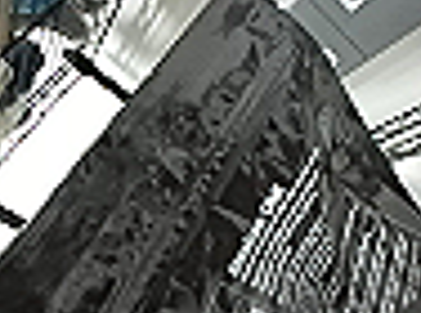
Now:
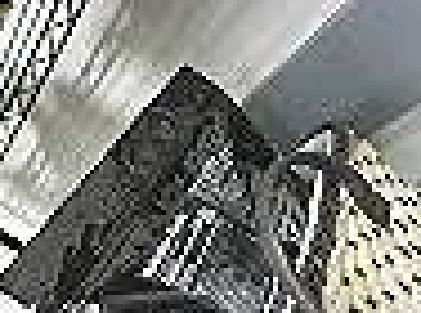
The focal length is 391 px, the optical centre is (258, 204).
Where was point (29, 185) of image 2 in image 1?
[140, 35]
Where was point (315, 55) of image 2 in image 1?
out of view
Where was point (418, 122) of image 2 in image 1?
out of view
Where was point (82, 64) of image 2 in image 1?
out of view
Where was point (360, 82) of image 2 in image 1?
out of view
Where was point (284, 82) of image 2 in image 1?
out of view
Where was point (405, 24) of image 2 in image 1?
out of view
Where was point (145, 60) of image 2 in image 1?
out of view
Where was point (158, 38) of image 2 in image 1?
out of view
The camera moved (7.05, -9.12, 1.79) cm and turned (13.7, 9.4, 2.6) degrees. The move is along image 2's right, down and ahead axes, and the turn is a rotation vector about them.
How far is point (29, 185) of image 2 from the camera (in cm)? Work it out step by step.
Match in image 1: (140, 35)
Lens distortion: small
Corrected for the turn = (140, 35) rotated by (-13.7, -9.4, -2.6) degrees = (71, 137)
Parallax in y = 137 - 185 = -48 px
Pixels from centre = 137 - 204 = -67 px
Depth = (focal length * move down - pixels from centre * move ahead) / parallax = (391 * (-9.12) - (-67) * 1.79) / (-48) = (-3565.92 - (-119.93)) / (-48) = -3445.99 / (-48) = 71.8 cm
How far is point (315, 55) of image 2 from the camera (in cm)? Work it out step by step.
Match in image 1: out of view, so can't triangulate
Estimated depth ≈ 38.7 cm
